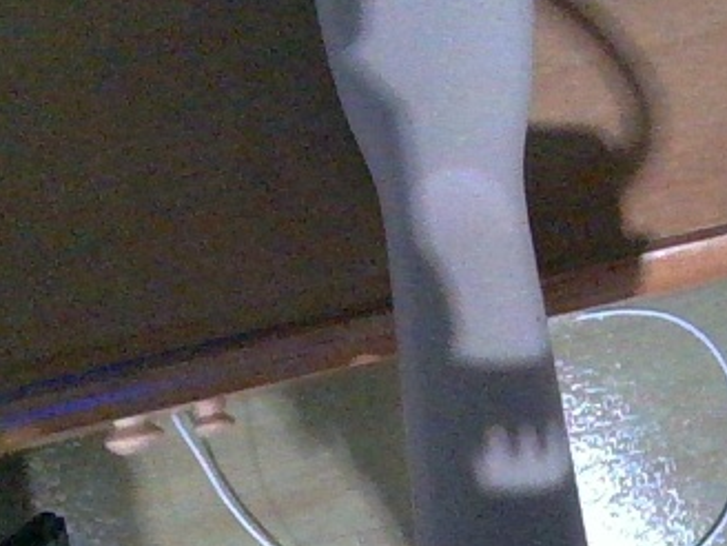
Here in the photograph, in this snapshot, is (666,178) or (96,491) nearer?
(666,178)

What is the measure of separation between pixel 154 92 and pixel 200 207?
0.093 feet

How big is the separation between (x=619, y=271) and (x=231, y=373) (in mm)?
82

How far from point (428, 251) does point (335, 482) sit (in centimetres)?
56.1

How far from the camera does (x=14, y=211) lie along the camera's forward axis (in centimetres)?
19.2

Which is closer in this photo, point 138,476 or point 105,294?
point 105,294

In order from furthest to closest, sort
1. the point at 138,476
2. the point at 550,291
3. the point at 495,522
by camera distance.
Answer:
the point at 138,476
the point at 550,291
the point at 495,522

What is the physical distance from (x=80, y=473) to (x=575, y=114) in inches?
24.21

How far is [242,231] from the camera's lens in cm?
18.6

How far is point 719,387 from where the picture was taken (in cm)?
67.3

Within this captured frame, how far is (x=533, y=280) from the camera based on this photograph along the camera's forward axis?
136mm

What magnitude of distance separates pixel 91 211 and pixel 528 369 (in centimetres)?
10.7

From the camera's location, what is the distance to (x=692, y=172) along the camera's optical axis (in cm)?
18.2

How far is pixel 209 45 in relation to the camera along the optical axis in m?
0.195

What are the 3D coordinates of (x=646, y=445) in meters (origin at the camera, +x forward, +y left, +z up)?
(0.673, -0.218, -0.133)

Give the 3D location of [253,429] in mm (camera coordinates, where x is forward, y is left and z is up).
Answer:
(682, 86, -122)

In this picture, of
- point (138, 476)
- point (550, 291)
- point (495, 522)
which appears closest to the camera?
point (495, 522)

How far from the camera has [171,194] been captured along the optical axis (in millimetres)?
189

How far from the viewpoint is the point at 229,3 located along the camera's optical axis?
0.196m

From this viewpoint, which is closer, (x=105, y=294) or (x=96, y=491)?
(x=105, y=294)

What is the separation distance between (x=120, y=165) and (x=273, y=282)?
0.141 ft

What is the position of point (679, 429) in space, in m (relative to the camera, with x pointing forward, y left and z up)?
(0.673, -0.243, -0.120)

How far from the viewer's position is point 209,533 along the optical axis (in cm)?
68.1
